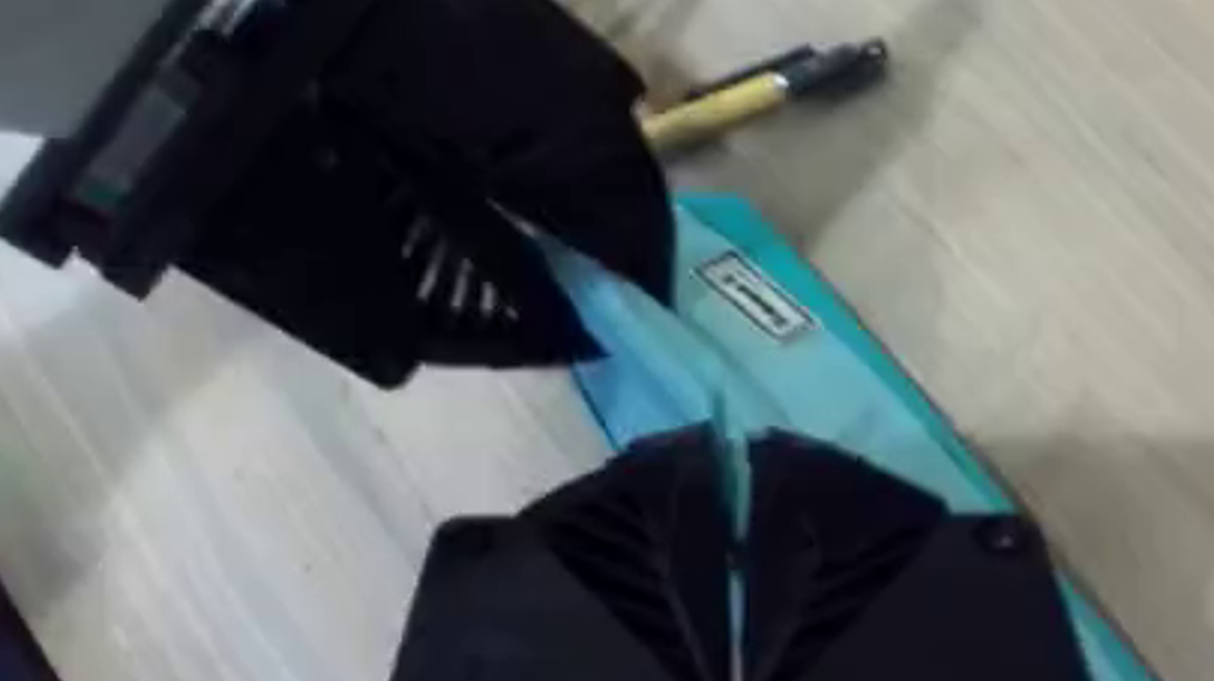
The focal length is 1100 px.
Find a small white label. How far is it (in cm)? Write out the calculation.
Location: (729, 274)
Endpoints: (711, 258), (798, 332)
Span in pixels = sqrt((798 - 711)^2 + (332 - 258)^2) = 114 px
Physical span ≈ 3.2 cm
Depth = focal length * physical span / span in pixels = 1100 * 3.2 / 114 = 30.9 cm
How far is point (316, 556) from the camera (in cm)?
36.8
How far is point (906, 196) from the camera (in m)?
0.334
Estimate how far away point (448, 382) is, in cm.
36.2
